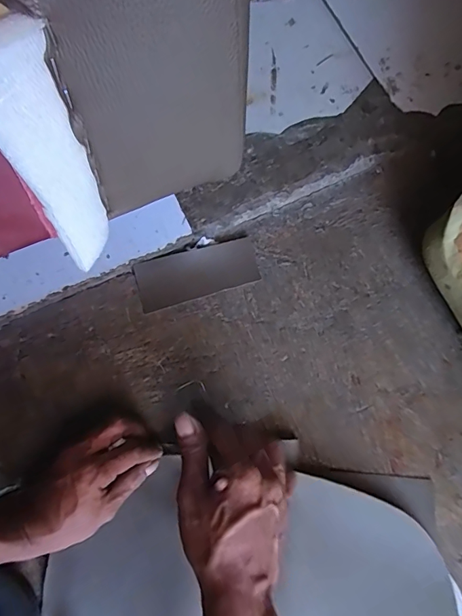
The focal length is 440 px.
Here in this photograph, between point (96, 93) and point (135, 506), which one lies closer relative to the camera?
point (96, 93)

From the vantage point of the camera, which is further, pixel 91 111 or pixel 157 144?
pixel 157 144

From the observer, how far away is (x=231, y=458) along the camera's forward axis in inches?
13.83

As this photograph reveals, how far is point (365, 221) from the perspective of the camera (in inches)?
21.66

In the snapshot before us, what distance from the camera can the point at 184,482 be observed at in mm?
353

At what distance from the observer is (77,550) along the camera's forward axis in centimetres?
44.5

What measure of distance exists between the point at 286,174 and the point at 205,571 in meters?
0.418

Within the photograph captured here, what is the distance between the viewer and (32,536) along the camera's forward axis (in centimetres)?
38.6

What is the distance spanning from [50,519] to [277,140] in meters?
0.474

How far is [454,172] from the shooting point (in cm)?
56.6

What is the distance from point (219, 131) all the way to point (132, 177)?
0.050 m

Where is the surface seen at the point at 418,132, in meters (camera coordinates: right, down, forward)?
(0.237, -0.224, 0.567)

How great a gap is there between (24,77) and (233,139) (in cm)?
10.3

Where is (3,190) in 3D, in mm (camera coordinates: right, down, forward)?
(-106, -54, 195)

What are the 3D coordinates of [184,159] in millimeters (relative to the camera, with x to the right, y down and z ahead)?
(-24, -75, 217)

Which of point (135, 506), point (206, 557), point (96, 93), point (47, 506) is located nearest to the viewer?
point (96, 93)

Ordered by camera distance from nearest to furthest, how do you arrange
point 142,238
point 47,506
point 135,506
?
point 47,506 < point 135,506 < point 142,238

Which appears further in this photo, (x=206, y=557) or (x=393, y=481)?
(x=393, y=481)

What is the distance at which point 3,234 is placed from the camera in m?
0.218

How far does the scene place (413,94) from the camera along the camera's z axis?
57.0cm

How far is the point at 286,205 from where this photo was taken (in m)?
0.545

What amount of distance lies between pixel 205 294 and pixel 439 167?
33.9 cm

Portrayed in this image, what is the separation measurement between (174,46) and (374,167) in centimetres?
46.0
